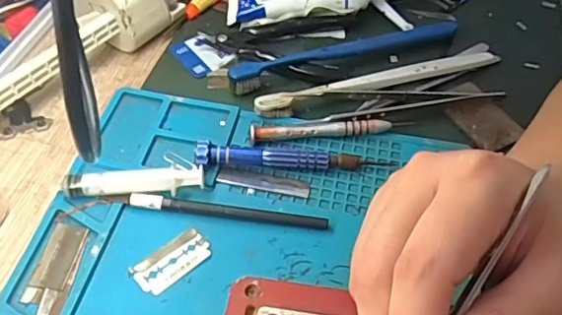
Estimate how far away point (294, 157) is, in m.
0.338
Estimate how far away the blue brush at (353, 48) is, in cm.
41.2
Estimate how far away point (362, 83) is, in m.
0.390
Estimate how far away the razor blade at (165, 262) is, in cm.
30.4
